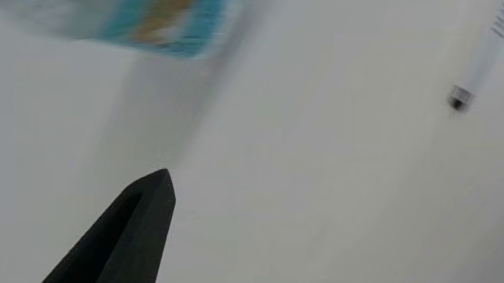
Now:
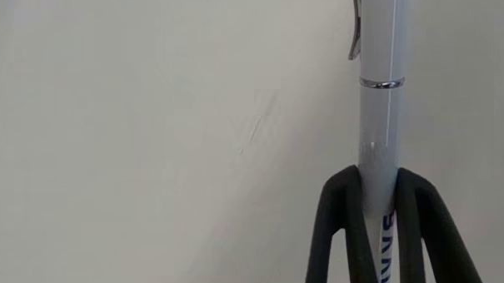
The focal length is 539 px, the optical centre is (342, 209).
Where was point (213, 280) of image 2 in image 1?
out of view
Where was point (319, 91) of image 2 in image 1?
[352, 220]
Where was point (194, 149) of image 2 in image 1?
[275, 257]
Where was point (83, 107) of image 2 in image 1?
[212, 231]
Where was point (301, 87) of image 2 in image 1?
[341, 218]
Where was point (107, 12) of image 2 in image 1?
[233, 175]
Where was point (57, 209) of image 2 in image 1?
out of view
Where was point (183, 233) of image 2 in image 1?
out of view
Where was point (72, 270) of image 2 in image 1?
out of view
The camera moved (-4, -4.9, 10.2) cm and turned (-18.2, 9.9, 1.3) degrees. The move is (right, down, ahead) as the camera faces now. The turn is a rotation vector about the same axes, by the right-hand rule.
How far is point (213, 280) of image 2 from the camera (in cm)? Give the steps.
In image 1: out of view, so can't triangulate
Estimated depth ≈ 23.4 cm
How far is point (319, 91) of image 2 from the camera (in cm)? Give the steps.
In image 1: (352, 220)
Lens distortion: small
Without the rotation = (352, 220) rotated by (18.2, -9.9, -1.3) degrees = (254, 43)
Shift in x = 254 - 319 = -65 px
Pixels from centre = 254 - 342 = -88 px
Depth = (focal length · move right - pixels from centre · move ahead) / shift = (539 · (-4) - (-88) · 10.2) / (-65) = (-2156 - (-897.6)) / (-65) = -1258.4 / (-65) = 19.4 cm
